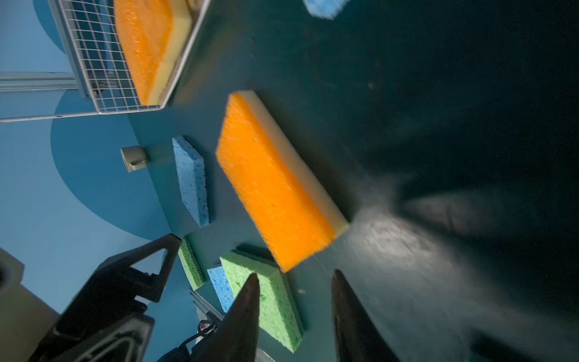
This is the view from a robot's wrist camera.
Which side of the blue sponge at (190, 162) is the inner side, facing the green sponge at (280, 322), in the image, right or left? right
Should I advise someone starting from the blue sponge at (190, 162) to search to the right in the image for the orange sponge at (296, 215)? yes
